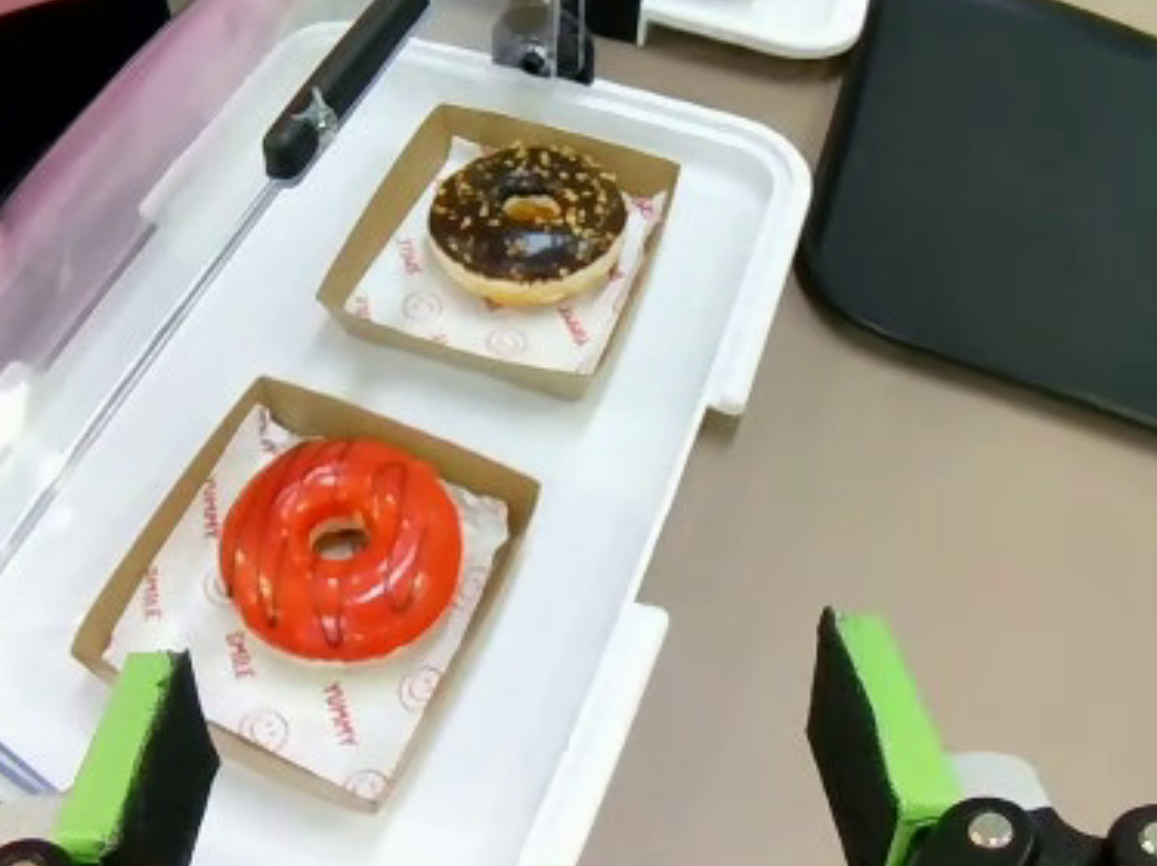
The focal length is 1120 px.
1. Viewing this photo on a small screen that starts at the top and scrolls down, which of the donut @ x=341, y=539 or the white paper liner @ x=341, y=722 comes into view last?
the white paper liner
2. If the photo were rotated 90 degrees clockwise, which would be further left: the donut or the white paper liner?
the white paper liner
